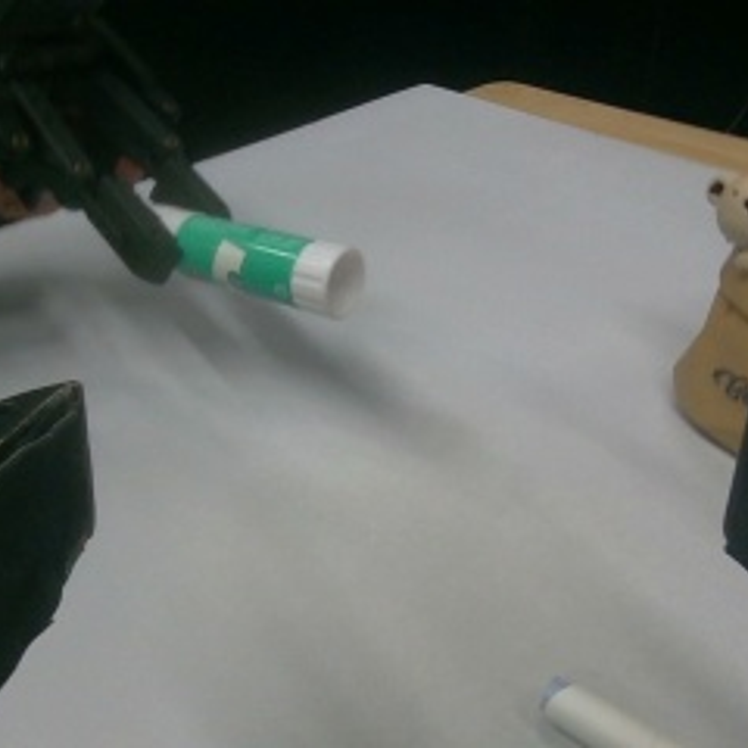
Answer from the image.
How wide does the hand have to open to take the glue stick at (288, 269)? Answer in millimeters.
roughly 23 millimeters
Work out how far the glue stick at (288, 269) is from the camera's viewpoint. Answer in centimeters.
Close to 22.7 centimeters.
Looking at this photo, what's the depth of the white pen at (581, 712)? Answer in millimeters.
Estimated at 177 millimeters.
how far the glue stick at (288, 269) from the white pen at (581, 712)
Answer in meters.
About 0.156 meters, straight-line.
